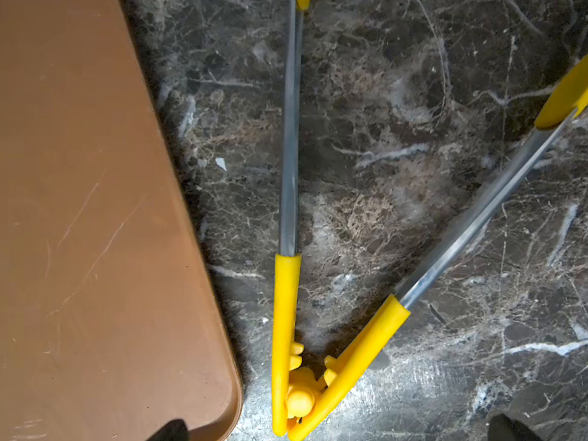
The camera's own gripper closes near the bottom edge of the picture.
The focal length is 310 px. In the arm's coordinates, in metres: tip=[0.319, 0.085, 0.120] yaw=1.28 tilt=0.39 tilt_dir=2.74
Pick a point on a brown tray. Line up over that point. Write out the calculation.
Brown tray: pixel (69, 343)
Spot straight below the gripper: (335, 326)
Gap right in the picture ~ -0.166 m
Gap up in the picture ~ -0.007 m
Picture right, in the arm's axes = (cos(yaw), sin(yaw)) = (cos(1.28), sin(1.28)) = (0.287, 0.958)
Picture up, in the arm's axes = (-sin(yaw), cos(yaw)) = (-0.958, 0.287)
Move = gap right * picture right + gap up * picture up = -0.166 * (0.287, 0.958) + (-0.007) * (-0.958, 0.287) = (-0.041, -0.161) m
Goal = tip + move = (0.319, 0.085) + (-0.041, -0.161) = (0.278, -0.076) m
Length of the move = sqrt((-0.041)**2 + (-0.161)**2) = 0.166 m
Lined up before the move (within 0.02 m)? 0.166 >= 0.02, so no
